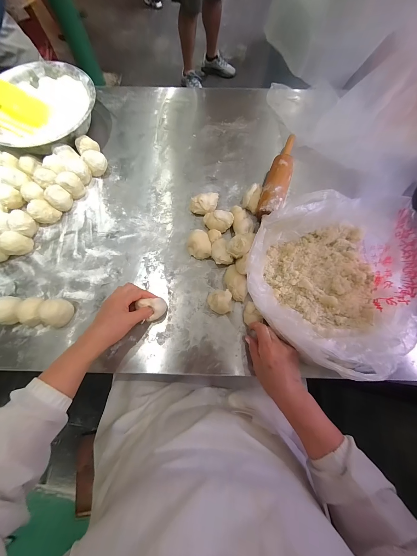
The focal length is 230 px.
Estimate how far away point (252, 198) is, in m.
0.526
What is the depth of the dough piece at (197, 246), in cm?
50.7
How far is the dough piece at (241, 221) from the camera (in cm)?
52.7
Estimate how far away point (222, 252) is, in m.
0.478
